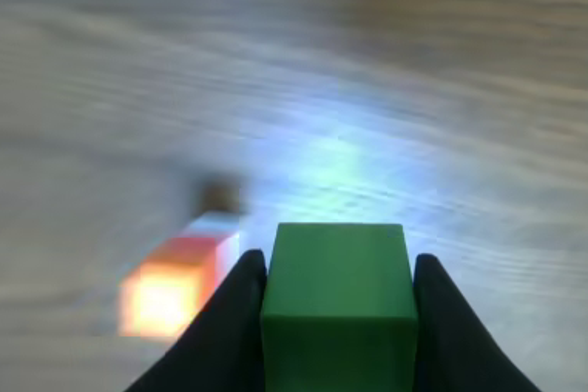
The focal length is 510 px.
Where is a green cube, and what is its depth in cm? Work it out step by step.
Pixel: (340, 307)
Opposite edges: (263, 310), (415, 310)
Apparent size = 415 - 263 = 152 px
True size ≈ 2.5 cm
Distance = focal length × true size / apparent size = 510 × 2.5 / 152 = 8.4 cm
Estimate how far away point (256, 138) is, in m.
0.264
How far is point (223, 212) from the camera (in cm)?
27.2
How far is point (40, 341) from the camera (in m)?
0.293
